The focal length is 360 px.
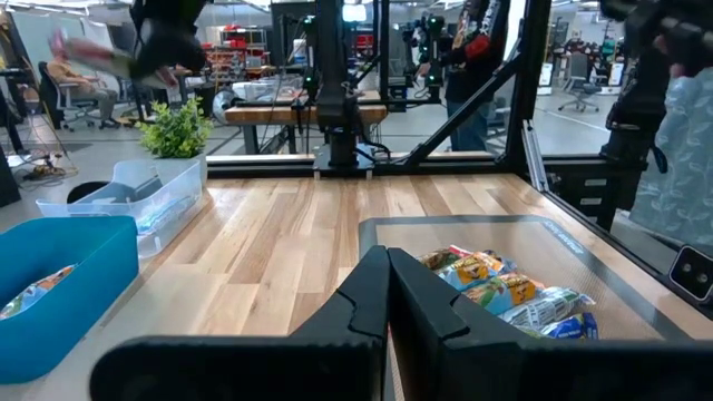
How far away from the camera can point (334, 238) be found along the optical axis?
0.52 m

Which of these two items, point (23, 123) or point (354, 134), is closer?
point (354, 134)

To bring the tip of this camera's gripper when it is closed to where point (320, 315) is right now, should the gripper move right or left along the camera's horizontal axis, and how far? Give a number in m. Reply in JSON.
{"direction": "left", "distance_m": 0.017}

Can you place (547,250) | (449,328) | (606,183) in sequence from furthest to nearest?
(606,183)
(547,250)
(449,328)

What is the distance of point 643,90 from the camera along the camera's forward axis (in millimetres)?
666

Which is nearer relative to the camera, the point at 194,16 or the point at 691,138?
the point at 194,16

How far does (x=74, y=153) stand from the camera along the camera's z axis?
324.0 centimetres

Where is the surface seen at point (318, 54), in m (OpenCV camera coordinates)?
(-0.081, -0.295, 0.706)

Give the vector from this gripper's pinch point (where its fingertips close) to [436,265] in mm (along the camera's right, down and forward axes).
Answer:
(76, 50, 297)

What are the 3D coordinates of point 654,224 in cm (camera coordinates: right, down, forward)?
(139.0, 9.6, 168.0)

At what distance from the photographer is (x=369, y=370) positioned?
3.4 centimetres

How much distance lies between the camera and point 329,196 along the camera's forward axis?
667mm

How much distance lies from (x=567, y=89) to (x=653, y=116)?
3.82 metres

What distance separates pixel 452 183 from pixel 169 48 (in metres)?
0.53

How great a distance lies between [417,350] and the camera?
7.2 cm

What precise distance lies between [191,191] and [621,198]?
2.640ft

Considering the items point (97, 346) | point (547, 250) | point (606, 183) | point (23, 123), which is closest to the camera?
point (97, 346)

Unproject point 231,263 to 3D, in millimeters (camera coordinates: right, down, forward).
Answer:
(-164, 76, 459)

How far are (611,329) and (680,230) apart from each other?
1659mm

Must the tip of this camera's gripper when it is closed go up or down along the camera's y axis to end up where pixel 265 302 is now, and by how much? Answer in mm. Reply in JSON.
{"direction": "down", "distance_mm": 86}

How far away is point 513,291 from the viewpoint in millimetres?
345

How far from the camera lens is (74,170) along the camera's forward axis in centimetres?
277.6

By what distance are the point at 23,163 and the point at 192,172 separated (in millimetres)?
3371

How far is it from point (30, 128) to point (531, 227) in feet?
15.33

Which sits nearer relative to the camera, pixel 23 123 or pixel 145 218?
pixel 145 218

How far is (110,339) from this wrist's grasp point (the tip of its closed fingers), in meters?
0.35

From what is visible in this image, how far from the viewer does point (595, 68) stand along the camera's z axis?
12.511 feet
